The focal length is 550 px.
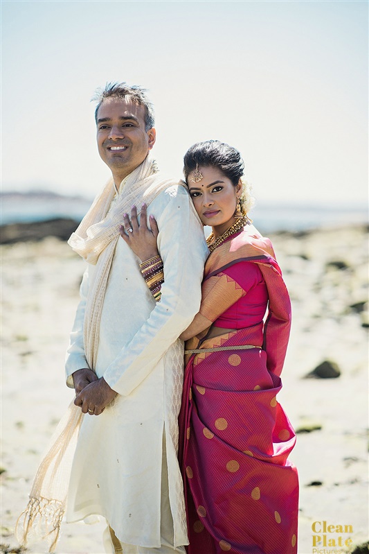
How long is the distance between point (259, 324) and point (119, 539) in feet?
3.76

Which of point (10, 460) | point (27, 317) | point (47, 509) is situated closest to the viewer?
point (47, 509)

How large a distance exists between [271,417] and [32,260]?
32.9ft

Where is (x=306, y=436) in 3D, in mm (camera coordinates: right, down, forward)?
(1017, 1328, 4609)

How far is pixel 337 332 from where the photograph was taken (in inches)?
299

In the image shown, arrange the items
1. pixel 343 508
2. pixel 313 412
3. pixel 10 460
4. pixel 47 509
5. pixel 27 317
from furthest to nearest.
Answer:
1. pixel 27 317
2. pixel 313 412
3. pixel 10 460
4. pixel 343 508
5. pixel 47 509

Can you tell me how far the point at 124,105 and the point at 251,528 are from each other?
6.47 ft

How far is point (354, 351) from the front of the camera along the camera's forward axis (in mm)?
6766

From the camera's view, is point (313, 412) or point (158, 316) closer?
point (158, 316)

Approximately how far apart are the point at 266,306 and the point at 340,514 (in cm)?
168

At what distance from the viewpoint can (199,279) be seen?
2.36 meters

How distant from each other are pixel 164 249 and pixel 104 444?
95 centimetres

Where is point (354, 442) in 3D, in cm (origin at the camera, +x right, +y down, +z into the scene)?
(136, 132, 440)

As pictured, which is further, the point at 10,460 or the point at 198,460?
the point at 10,460

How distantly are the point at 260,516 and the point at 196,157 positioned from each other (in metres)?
1.60

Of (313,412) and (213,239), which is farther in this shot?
(313,412)

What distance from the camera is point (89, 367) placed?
2607mm

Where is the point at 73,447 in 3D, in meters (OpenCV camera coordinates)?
(-0.55, 0.85, 2.76)

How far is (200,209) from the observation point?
2516 millimetres

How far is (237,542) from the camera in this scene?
2.35 meters

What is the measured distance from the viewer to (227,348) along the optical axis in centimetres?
241

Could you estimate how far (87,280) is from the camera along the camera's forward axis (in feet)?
9.59

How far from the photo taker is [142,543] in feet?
7.68
